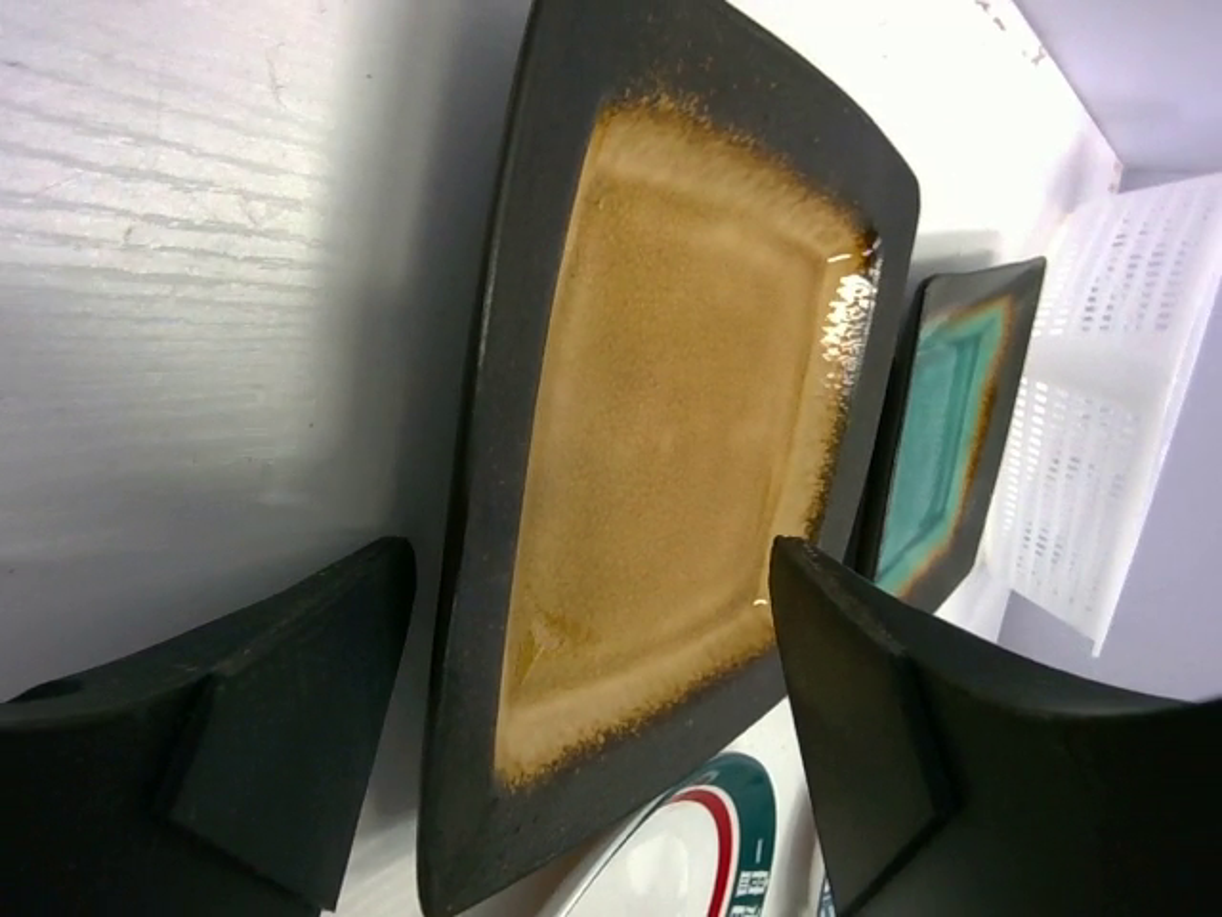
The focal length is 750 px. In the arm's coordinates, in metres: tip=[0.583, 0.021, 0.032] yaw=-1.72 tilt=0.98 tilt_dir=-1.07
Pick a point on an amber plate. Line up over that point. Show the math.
Amber plate: at (592, 554)
Going straight down, the gripper lands at: (526, 526)
Error right in the picture ≈ 0.022 m
Error up in the picture ≈ -0.016 m
Picture right, in the arm's axes = (cos(yaw), sin(yaw)) = (cos(-1.72), sin(-1.72)) = (-0.149, -0.989)
Picture up, in the arm's axes = (-sin(yaw), cos(yaw)) = (0.989, -0.149)
Move = error right × picture right + error up × picture up = 0.022 × (-0.149, -0.989) + (-0.016) × (0.989, -0.149) = (-0.019, -0.019) m
Goal = tip + move = (0.583, 0.021) + (-0.019, -0.019) = (0.564, 0.002) m
Length of the move = √((-0.019)² + (-0.019)²) = 0.027 m
Lined up before moving (within 0.02 m)? 0.027 ≥ 0.02, so no
